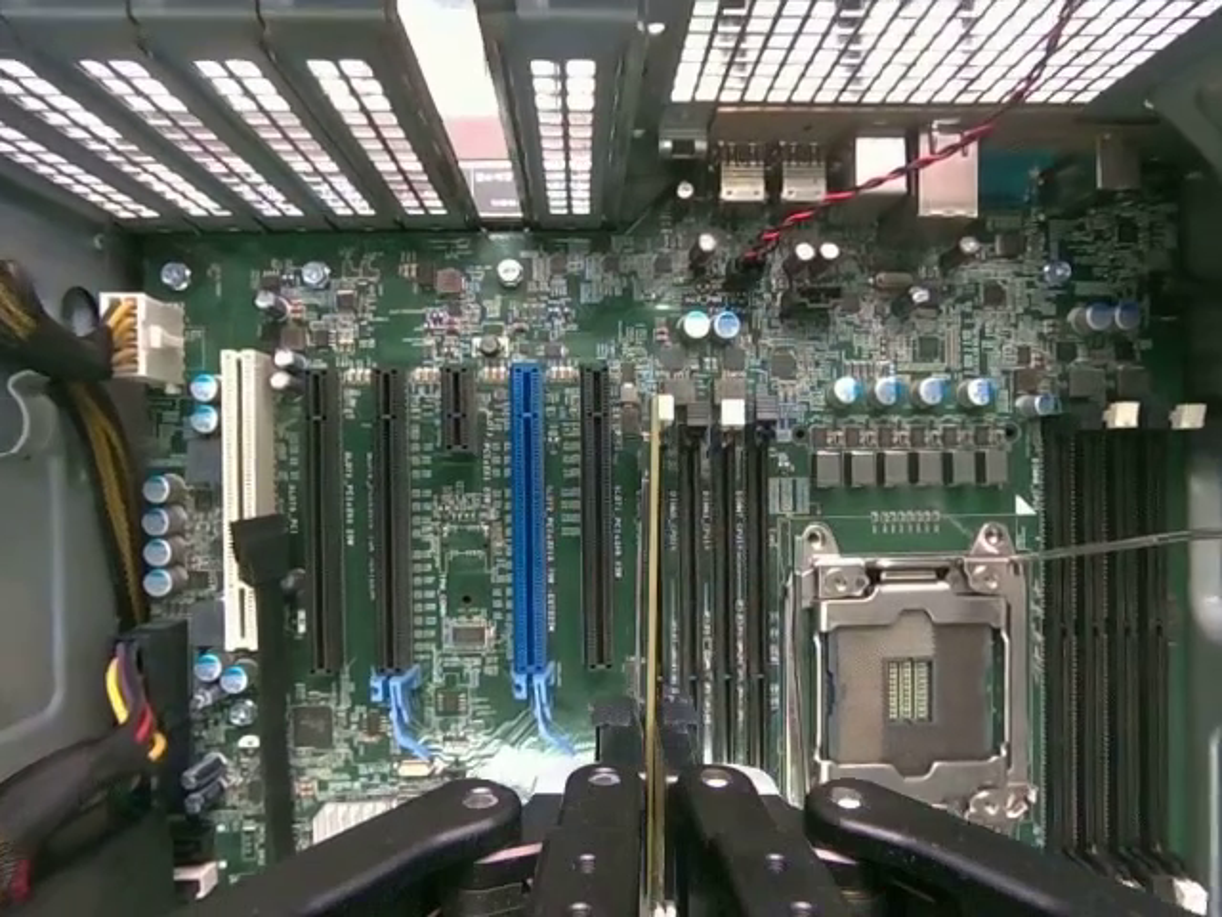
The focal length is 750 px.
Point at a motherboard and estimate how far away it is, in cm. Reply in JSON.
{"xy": [440, 400], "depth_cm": 22.9}
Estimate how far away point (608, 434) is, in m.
0.22
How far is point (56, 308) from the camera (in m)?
0.20
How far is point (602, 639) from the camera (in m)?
0.23
